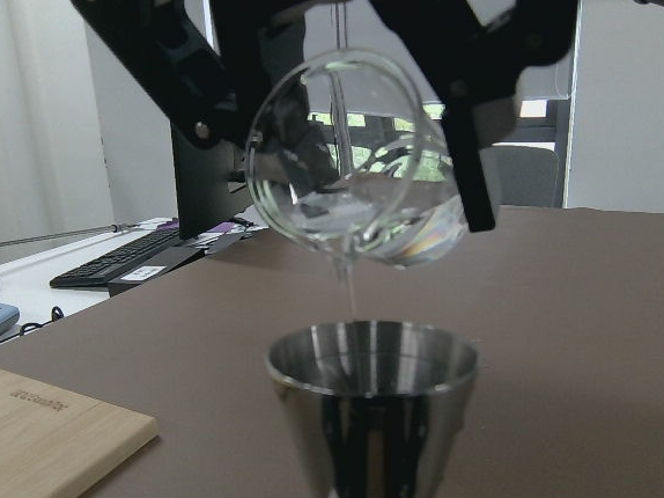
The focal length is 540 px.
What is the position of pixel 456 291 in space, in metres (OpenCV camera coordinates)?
(0.172, 0.058, 0.744)

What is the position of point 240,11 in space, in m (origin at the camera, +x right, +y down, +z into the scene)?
(-0.025, -0.066, 0.149)

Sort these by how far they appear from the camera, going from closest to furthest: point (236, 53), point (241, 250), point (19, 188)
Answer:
point (236, 53) → point (241, 250) → point (19, 188)

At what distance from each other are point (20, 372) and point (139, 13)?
53.3 centimetres

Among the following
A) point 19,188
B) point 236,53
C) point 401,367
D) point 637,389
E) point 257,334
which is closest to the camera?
point 401,367

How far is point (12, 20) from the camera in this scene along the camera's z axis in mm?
2259

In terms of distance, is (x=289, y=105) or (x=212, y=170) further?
(x=212, y=170)

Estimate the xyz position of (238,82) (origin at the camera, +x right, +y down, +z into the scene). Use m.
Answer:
(-0.028, -0.050, 0.163)

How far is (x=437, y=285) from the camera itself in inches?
30.22

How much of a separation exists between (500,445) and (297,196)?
0.35 m

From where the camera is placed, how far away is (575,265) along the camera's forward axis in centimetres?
82.5

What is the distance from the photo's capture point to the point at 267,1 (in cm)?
14.6

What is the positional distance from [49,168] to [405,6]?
103.02 inches

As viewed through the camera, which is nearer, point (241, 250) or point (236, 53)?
point (236, 53)

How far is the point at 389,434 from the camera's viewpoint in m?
0.10

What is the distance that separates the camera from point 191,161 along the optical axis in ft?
3.16

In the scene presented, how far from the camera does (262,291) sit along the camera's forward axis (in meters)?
0.78

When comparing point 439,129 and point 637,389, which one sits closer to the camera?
point 439,129

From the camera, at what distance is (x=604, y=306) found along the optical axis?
66.9cm

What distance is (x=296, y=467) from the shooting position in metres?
0.40

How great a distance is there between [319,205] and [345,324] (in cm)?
3.3

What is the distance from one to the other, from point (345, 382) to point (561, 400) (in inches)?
16.14

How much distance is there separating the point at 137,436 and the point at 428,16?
0.40 meters
